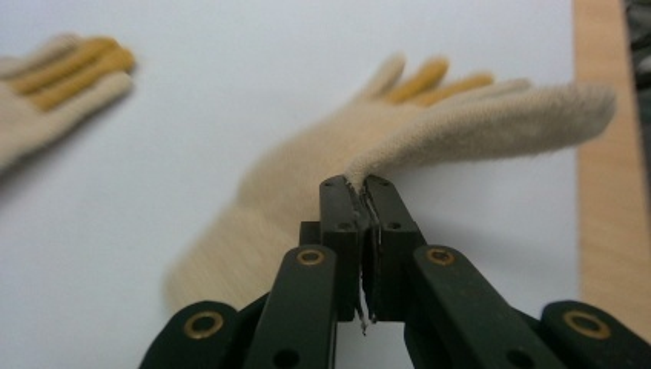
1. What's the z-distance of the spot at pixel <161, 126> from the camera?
Approx. 19.9 cm
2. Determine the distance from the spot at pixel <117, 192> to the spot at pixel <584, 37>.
Approx. 33.1 cm
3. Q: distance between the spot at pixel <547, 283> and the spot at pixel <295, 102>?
Approx. 16.6 cm
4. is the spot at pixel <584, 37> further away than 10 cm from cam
Yes
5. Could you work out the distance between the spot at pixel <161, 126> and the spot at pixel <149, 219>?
Approx. 6.1 cm
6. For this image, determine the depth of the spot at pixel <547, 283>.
Approx. 15.8 cm
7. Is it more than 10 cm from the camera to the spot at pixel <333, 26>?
Yes
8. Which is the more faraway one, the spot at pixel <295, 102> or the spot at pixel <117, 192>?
The spot at pixel <295, 102>
